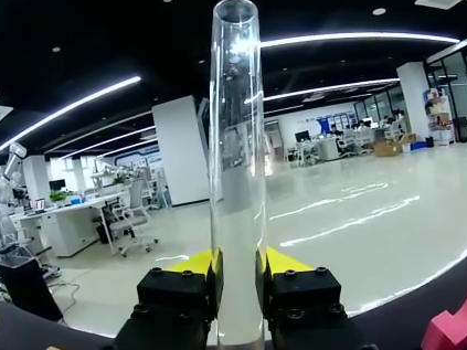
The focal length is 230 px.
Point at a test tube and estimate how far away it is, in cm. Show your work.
Pixel: (236, 157)
Endpoints: (210, 205), (263, 204)
Size in the image = sqrt((263 - 210)^2 + (205 - 204)^2) = 53 px
Actual size ≈ 2.1 cm
Depth = focal length * actual size / size in the image = 230 * 2.1 / 53 = 9.1 cm
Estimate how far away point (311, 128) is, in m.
5.618
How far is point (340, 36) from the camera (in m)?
3.376
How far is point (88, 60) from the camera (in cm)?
243.8
